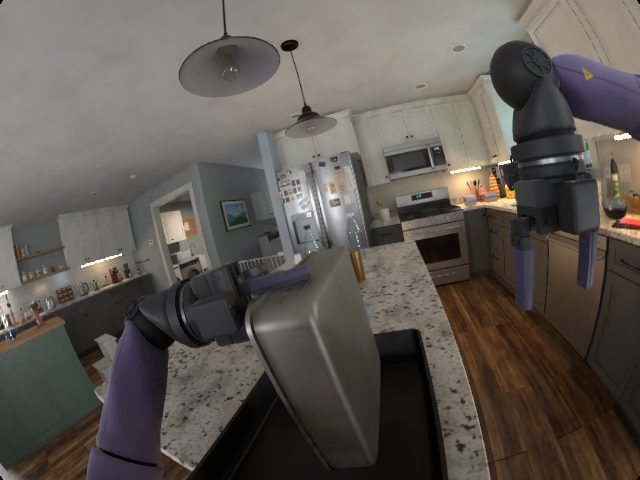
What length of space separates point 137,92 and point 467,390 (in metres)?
2.157

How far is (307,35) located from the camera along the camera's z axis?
1154mm

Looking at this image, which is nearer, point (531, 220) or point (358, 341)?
point (531, 220)

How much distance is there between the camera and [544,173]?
0.110 metres

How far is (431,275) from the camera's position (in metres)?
2.640

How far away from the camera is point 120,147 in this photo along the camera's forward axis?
1.708 meters

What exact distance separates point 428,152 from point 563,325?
7.688ft

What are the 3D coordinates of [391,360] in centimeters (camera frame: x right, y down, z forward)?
(14.7, 24.9, 43.6)

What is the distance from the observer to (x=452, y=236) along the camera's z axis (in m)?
2.481

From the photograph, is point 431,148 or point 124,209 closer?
point 431,148

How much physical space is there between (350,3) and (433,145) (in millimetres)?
2106

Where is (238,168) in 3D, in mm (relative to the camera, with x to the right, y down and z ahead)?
(-1506, -1321, 4120)

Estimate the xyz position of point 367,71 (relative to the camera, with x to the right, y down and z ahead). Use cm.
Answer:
(43.0, -152.7, 176.9)

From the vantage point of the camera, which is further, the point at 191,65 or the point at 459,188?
the point at 459,188

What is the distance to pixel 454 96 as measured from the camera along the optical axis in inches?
93.18

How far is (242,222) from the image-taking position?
3973mm

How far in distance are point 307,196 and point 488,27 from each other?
8.126 ft

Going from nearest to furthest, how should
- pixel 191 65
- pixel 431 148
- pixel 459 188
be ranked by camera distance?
pixel 191 65 < pixel 431 148 < pixel 459 188

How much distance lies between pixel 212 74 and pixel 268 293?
30.56 inches

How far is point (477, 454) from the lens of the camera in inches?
6.62

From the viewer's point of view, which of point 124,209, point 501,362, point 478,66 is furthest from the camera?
point 124,209

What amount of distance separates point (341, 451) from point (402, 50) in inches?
88.66

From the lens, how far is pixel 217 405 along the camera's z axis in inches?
15.06
